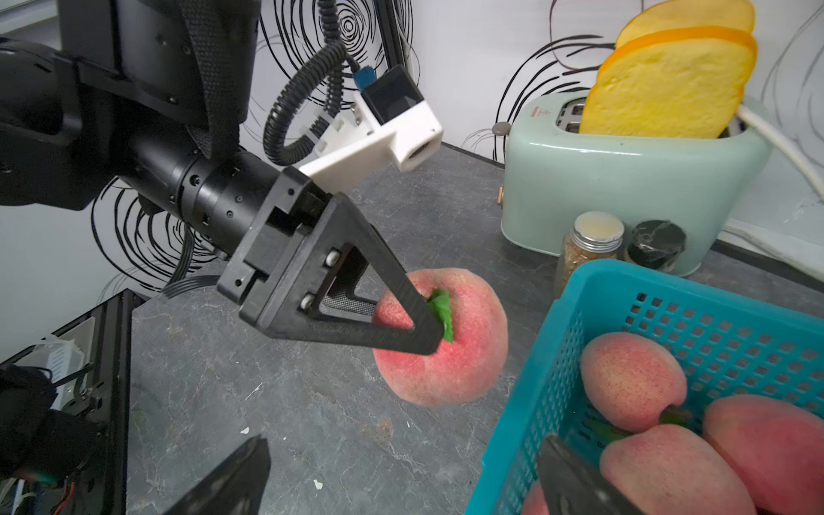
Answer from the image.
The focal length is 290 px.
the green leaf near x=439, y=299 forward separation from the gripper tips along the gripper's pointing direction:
60 millimetres
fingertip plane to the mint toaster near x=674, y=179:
205 millimetres
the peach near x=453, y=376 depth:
140 millimetres
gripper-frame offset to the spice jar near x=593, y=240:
177 millimetres right, 21 millimetres down, 187 millimetres forward
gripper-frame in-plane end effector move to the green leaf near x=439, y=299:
17 millimetres right, 3 millimetres up
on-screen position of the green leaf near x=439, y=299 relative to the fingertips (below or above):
above
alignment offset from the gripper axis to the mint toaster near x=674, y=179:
247 millimetres right, 29 millimetres up
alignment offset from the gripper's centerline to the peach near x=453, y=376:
23 millimetres right, 23 millimetres down
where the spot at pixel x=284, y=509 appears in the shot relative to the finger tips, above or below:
below
